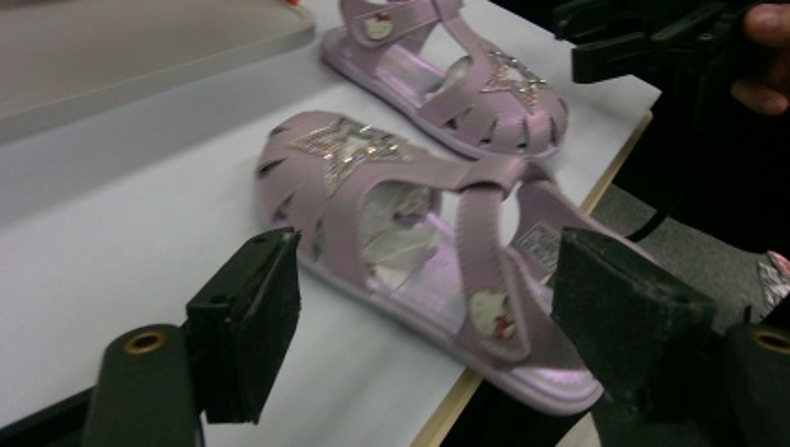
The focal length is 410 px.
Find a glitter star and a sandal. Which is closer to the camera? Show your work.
Glitter star: at (349, 144), depth: about 16.9 cm
Sandal: at (489, 108), depth: about 23.1 cm
Depths: 16.9 < 23.1
Closer: glitter star
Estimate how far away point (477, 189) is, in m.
0.131
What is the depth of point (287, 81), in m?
0.268
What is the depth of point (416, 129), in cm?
26.6
